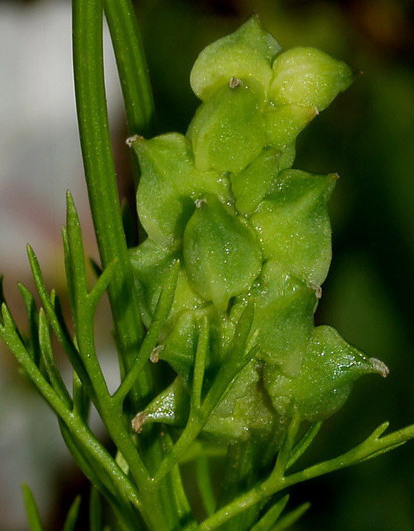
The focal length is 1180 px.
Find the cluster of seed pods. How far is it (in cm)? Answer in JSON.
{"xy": [244, 235], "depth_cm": 5.1}
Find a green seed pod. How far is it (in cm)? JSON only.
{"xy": [321, 376], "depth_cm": 5.3}
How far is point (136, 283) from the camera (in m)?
0.053
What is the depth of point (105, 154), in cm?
5.2
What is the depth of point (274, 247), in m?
0.052
